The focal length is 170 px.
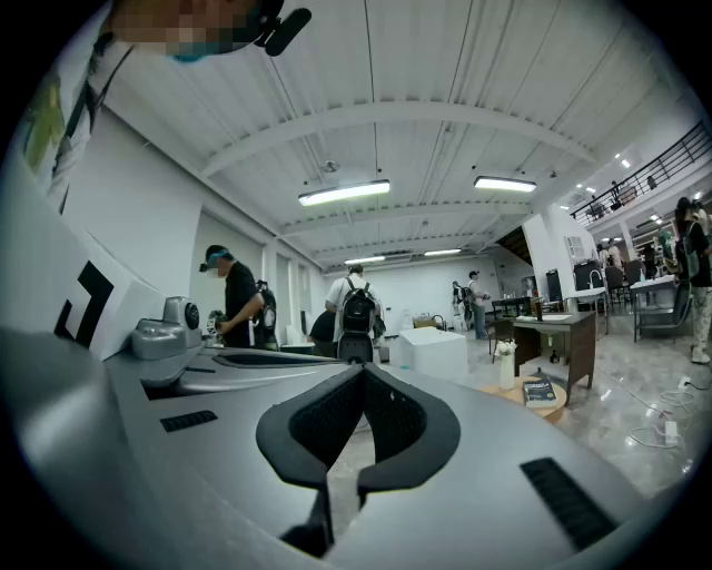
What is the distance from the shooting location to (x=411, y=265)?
5027 mm

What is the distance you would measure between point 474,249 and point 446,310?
2.142 m

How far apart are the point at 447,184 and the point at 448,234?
2.247 m

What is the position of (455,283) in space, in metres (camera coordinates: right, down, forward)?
(2.861, -0.053, 4.788)

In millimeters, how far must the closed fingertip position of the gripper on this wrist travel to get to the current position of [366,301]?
1374

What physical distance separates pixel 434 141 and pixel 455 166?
1.955 feet

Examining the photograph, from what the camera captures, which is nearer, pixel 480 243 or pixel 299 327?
pixel 299 327

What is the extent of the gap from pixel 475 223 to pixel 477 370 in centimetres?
343.0

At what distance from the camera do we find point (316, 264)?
473.5cm

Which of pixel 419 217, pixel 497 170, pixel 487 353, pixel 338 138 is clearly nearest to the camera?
pixel 338 138

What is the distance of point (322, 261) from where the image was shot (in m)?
4.609

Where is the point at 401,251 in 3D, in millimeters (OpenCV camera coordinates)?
(1129, -992, 4786)

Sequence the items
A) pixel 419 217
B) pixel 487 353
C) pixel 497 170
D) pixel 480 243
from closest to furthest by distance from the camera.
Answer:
1. pixel 497 170
2. pixel 487 353
3. pixel 419 217
4. pixel 480 243

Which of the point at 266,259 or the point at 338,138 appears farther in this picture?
the point at 266,259

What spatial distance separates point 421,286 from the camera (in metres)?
4.976

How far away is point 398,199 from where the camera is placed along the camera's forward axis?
2.695m

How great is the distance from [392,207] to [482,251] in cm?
383.6

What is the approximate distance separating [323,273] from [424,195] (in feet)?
11.126

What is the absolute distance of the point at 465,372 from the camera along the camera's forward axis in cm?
189.8

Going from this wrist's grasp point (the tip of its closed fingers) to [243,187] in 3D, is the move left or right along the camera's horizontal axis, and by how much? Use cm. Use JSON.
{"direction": "left", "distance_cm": 166.0}

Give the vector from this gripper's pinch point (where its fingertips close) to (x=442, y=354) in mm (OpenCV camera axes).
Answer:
(1038, 846, 1862)

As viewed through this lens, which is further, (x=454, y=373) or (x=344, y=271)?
(x=344, y=271)

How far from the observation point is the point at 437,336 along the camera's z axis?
7.684 ft

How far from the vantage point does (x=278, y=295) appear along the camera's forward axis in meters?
3.420

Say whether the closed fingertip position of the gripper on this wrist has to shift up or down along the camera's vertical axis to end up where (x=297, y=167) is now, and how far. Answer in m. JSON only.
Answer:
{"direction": "up", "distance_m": 1.518}

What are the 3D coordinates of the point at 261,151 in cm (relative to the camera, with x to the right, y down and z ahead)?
(-112.1, -148.7, 142.4)

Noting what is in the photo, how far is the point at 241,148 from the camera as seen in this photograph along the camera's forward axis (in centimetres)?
107.7
